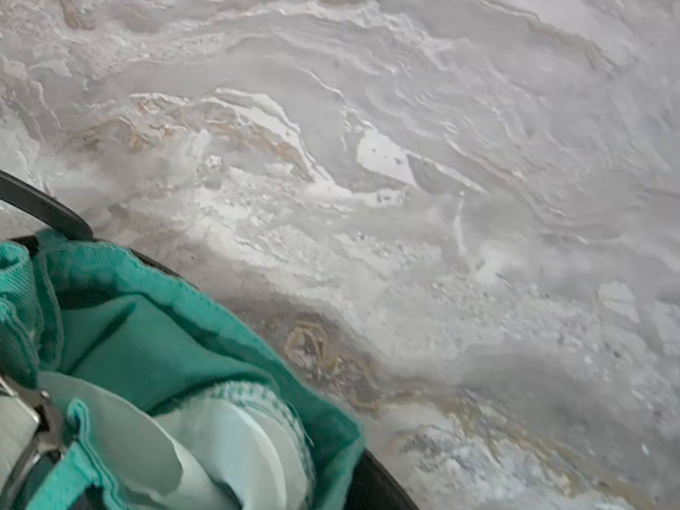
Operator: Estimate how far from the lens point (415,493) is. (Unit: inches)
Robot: Roughly 9.3 inches.
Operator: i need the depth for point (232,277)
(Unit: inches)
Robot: It's 10.6 inches away.
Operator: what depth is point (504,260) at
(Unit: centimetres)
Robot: 27.3 centimetres or so.
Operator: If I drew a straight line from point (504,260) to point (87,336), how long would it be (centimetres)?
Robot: It's about 18.5 centimetres.
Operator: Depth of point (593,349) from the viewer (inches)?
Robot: Its depth is about 10.2 inches.
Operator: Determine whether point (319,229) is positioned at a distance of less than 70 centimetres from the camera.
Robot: yes
